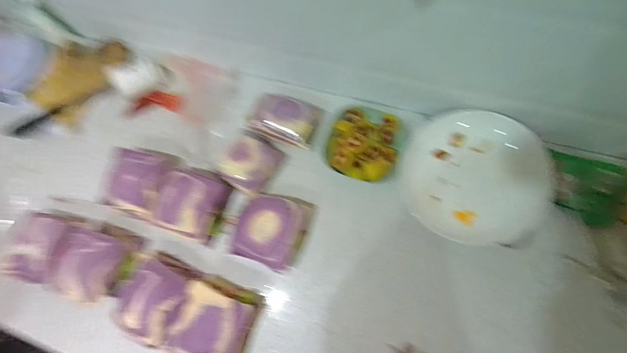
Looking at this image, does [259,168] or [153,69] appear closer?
[259,168]

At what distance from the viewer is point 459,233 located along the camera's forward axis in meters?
0.470

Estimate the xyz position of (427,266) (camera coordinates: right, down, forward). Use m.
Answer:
(0.187, 0.148, 0.478)

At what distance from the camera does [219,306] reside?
0.452m

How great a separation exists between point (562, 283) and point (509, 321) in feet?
0.337

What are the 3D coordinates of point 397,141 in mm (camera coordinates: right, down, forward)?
(151, -62, 522)

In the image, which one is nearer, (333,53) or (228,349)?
(228,349)

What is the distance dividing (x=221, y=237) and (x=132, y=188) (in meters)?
0.184

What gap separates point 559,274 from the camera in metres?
0.455

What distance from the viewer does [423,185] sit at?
1.668ft

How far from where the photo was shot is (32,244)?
1.689 feet

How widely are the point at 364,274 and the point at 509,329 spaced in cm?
22.7

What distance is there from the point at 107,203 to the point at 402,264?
0.537 m

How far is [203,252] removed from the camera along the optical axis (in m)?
0.535

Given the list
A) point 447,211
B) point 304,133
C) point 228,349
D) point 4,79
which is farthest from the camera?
point 4,79

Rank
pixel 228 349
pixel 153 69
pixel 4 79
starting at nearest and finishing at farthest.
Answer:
pixel 228 349 → pixel 153 69 → pixel 4 79

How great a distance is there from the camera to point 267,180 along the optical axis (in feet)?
1.818

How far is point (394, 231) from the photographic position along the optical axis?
1.654 feet

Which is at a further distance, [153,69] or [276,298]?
[153,69]

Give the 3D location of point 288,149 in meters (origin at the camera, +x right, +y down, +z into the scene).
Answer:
(-0.049, -0.052, 0.567)

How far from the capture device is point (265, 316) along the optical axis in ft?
1.642

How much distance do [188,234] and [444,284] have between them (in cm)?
43.1

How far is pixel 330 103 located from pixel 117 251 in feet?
1.579
